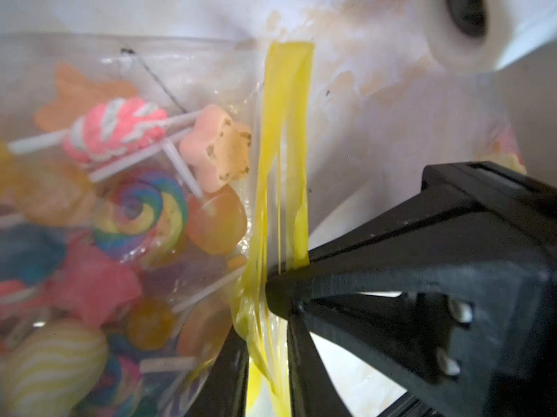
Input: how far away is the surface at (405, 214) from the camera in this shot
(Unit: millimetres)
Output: Estimated at 93 millimetres.
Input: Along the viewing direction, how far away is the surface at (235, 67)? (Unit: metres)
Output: It's roughly 0.076 metres from the lens.
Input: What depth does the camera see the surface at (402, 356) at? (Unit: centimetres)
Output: It's 9.0 centimetres away.
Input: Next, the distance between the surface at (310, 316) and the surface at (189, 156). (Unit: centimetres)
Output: That's roughly 7.3 centimetres.
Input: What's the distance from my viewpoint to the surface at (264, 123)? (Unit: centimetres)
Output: 8.6 centimetres or so.
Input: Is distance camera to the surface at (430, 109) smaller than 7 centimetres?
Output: no
